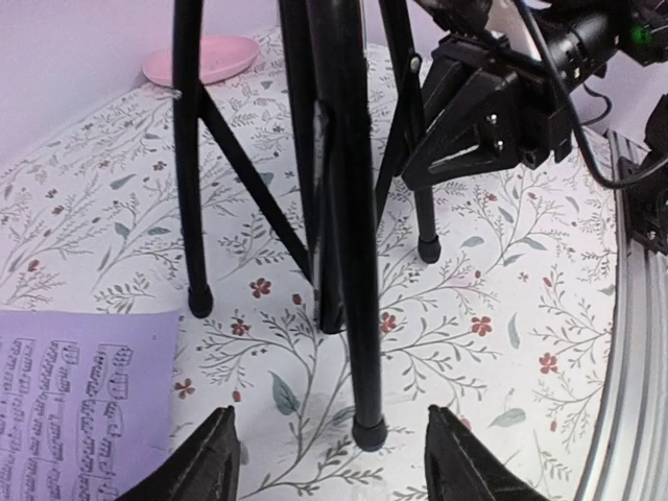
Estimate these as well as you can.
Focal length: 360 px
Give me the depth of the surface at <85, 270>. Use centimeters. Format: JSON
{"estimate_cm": 26.2}
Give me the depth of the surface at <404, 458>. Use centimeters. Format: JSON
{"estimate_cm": 18.7}
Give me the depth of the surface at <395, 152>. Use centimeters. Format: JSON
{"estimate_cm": 19.7}
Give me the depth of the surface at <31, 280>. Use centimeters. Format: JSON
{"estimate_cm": 25.0}
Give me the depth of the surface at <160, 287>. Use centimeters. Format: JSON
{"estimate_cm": 25.8}
